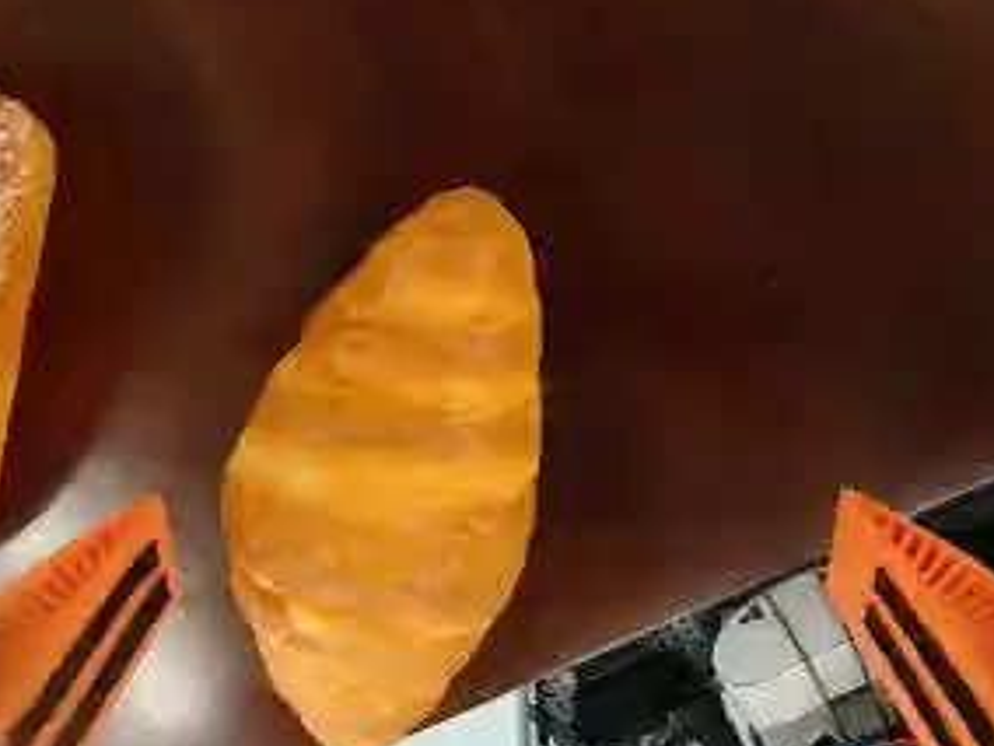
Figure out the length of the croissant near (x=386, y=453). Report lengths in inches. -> Around 4.0 in long.
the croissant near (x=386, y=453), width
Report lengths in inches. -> roughly 2.5 in
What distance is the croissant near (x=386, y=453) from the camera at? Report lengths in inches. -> The camera is 6.4 in from the croissant near (x=386, y=453).
